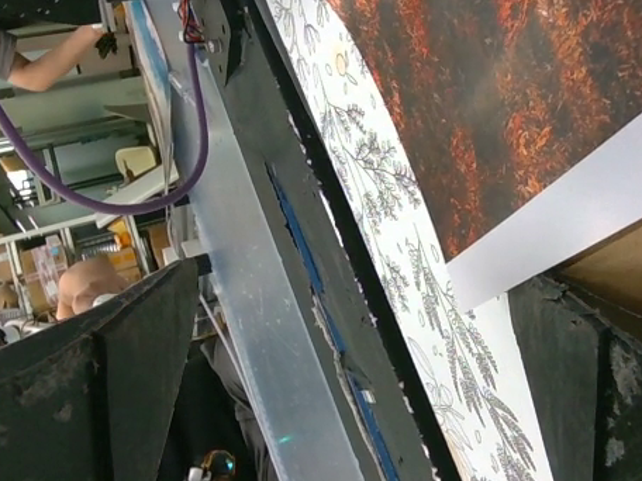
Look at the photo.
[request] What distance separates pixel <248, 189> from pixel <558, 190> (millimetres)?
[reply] 324
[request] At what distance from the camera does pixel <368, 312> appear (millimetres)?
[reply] 269
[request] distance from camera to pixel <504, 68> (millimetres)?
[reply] 126
